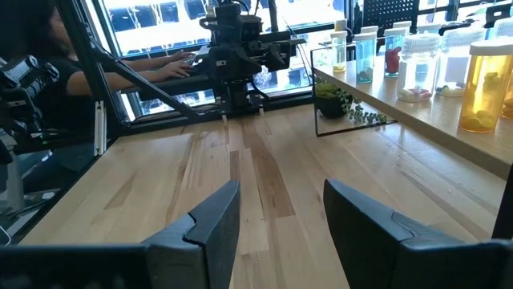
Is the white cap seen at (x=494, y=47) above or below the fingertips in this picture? Above
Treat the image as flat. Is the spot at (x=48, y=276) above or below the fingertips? Below
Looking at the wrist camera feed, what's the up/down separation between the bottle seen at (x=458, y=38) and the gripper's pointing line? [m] 0.064 m up
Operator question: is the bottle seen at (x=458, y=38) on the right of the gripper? Yes
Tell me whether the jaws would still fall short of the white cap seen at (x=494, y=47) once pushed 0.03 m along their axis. Yes
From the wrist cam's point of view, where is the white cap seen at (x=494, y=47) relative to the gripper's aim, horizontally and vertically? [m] 0.138 m to the right, then 0.056 m up
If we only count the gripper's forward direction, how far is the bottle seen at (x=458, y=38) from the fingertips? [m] 0.165 m
